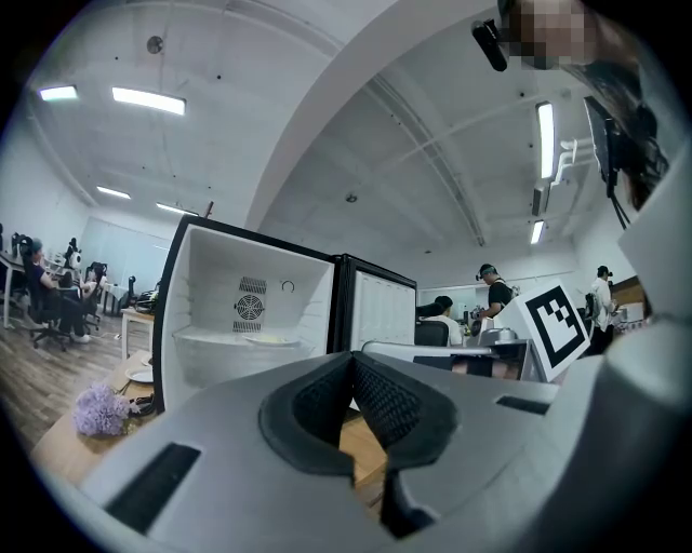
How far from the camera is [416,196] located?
9.792 feet

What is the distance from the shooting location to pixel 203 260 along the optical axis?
36.6 centimetres

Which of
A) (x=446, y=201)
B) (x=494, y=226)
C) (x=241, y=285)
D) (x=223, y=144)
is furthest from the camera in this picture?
(x=494, y=226)

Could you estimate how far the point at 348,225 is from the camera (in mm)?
4121

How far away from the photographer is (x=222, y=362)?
394mm

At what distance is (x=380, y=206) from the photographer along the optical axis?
11.153 ft

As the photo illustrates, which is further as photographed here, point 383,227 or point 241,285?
point 383,227

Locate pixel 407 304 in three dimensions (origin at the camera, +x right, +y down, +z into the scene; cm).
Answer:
(22.9, 11.3, 60.4)

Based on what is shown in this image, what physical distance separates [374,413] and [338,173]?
3.210m

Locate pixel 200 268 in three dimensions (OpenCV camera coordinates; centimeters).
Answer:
(-41.7, -1.9, 37.0)

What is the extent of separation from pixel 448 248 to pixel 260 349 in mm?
5888

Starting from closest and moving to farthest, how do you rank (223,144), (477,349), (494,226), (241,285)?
(477,349)
(241,285)
(223,144)
(494,226)

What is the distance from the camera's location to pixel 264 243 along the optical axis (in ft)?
1.155

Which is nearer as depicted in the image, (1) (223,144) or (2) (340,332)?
(2) (340,332)

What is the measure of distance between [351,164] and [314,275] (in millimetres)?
2726

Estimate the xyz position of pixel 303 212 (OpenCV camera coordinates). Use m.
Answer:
(-1.058, -1.496, 3.661)

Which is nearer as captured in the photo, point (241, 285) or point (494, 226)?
point (241, 285)

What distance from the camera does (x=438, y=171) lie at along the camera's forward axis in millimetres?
2221

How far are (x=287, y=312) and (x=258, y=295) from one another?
0.115 m

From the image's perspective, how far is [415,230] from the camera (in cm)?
411.2

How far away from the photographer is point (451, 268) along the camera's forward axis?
4867 mm

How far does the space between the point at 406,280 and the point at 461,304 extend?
222.89 inches

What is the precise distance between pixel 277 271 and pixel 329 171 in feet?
9.077
